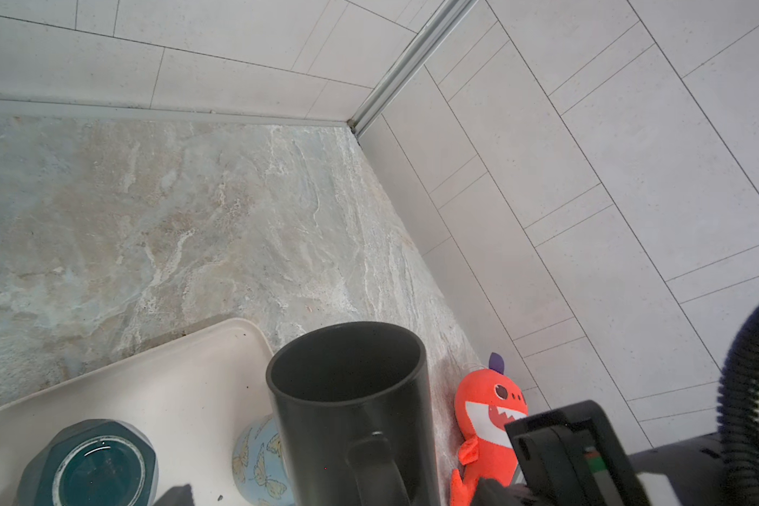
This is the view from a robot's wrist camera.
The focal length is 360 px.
Input: Would a rightward sideways sweep of the gripper, in the camera's view, be the direction that could clip the dark green mug located at <88, 480>?
Output: No
Input: Which side of the dark green mug located at <88, 480> would you tap to send it away from the middle of the picture, left or right?
Output: Right
